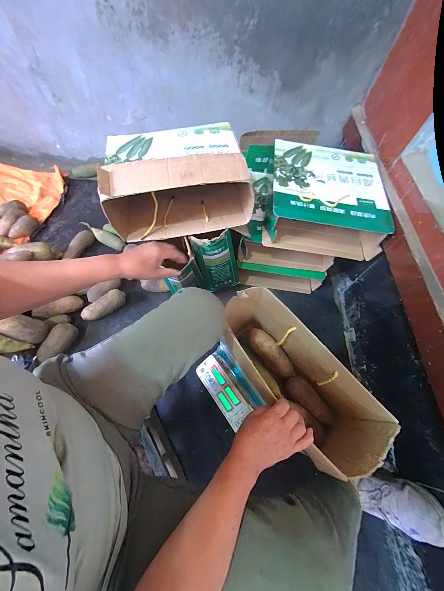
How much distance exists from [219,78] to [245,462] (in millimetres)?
1255

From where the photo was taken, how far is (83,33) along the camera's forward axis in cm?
74.8

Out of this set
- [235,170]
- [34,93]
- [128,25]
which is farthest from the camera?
[34,93]

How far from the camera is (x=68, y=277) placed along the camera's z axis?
1.148 feet

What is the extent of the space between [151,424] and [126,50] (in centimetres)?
133.6

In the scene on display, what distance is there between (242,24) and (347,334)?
1.155m

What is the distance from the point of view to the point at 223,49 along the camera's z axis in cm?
78.5

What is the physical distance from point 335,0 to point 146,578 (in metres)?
1.381

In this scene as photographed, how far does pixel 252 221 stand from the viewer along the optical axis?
0.733 metres

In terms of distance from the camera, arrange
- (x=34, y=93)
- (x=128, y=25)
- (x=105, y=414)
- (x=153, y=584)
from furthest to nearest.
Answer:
(x=34, y=93), (x=128, y=25), (x=105, y=414), (x=153, y=584)

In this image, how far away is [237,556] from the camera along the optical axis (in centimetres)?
27.6

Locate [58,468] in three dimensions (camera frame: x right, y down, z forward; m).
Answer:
(-0.169, 0.179, 0.218)

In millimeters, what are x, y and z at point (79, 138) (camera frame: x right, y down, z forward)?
(-723, -796, 1072)

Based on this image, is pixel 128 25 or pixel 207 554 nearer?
pixel 207 554

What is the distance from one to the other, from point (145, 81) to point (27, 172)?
76.9cm

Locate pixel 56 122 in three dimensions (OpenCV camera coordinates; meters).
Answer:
(-0.791, -0.828, 1.014)

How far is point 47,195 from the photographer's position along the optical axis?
103.8 cm

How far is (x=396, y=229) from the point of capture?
1.901ft

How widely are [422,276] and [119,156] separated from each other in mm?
803

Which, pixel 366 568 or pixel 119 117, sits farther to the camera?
pixel 119 117

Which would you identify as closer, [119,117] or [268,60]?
[268,60]

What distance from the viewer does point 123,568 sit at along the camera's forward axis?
0.279 m

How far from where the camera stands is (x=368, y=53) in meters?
0.747
